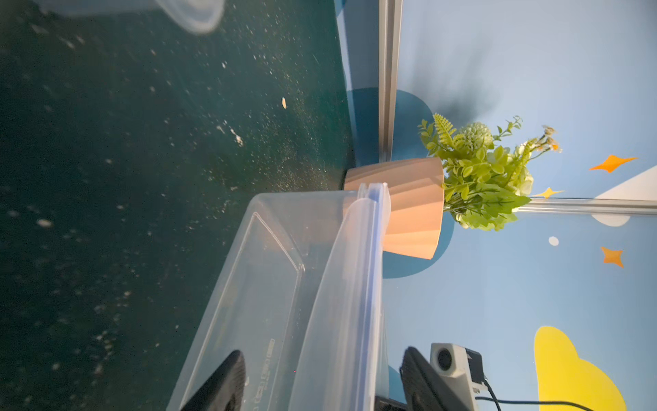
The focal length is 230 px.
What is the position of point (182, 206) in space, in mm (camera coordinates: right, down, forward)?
(-62, -7, 101)

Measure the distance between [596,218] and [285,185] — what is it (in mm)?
960

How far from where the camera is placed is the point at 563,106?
17.31 inches

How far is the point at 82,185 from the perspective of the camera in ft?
0.221

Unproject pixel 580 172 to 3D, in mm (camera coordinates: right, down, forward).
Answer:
(649, -121, 581)

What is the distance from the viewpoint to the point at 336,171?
39.2cm

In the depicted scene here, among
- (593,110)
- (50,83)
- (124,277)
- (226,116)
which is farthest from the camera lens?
(593,110)

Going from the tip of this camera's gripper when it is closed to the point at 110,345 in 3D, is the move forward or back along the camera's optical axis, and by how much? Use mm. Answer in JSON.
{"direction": "back", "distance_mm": 18}

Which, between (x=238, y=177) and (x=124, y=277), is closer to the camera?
(x=124, y=277)

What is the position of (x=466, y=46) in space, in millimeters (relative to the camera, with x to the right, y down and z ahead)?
(230, -268, 372)

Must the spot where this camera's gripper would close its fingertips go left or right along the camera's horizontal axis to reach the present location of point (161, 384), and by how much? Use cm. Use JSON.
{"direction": "left", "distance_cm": 7.0}

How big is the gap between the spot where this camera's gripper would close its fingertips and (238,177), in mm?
101

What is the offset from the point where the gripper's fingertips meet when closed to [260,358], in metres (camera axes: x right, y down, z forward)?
(-0.050, 0.048, 0.085)

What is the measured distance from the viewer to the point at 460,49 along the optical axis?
378 millimetres

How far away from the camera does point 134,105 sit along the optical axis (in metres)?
0.080

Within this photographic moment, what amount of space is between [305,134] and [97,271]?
0.200 m

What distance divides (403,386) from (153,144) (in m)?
0.132

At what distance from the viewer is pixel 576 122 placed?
0.465 meters

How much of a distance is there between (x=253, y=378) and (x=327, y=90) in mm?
307

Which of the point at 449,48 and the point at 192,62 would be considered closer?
the point at 192,62

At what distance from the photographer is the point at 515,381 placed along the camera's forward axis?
575mm

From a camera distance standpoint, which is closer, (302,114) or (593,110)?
(302,114)

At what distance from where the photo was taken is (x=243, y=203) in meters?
0.144

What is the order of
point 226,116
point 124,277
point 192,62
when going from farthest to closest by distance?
point 226,116 → point 192,62 → point 124,277

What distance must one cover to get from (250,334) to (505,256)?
78.4cm

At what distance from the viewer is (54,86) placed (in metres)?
0.061

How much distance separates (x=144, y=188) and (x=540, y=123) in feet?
2.181
